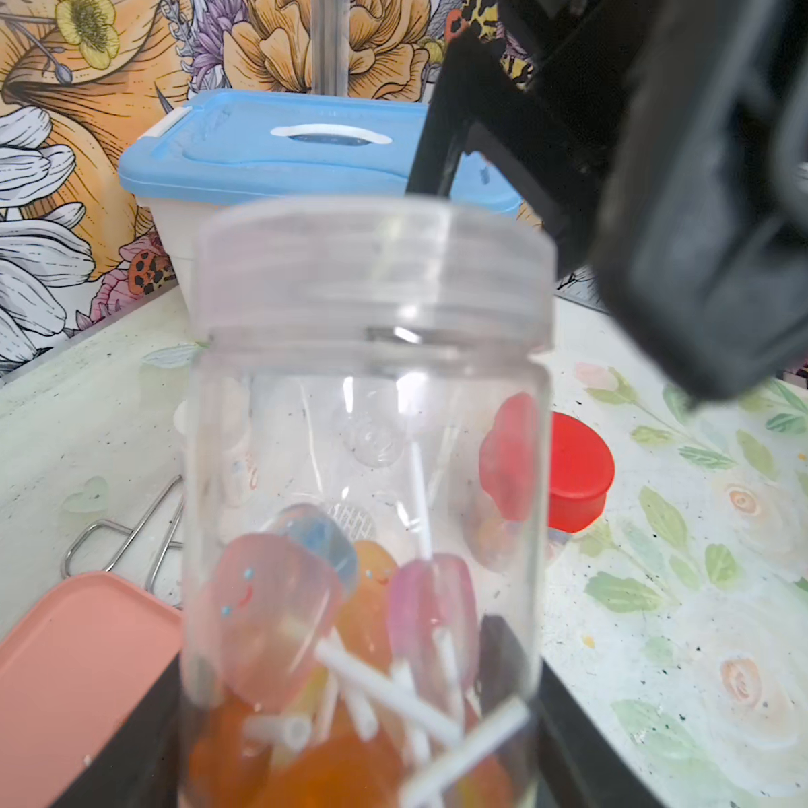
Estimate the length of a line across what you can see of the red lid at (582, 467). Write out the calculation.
Actual span ≈ 6.4 cm
Edges: (580, 530), (584, 424)
Span in pixels = √((584 - 580)² + (530 - 424)²) = 106 px
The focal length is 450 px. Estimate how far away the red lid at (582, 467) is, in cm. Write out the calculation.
Depth = focal length × actual span / span in pixels = 450 × 6.4 / 106 = 27.2 cm
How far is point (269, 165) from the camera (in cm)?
38.4
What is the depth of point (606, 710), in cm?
28.2
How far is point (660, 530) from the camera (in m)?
0.37
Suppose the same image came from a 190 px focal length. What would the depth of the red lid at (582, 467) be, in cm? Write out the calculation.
Depth = focal length × actual span / span in pixels = 190 × 6.4 / 106 = 11.5 cm
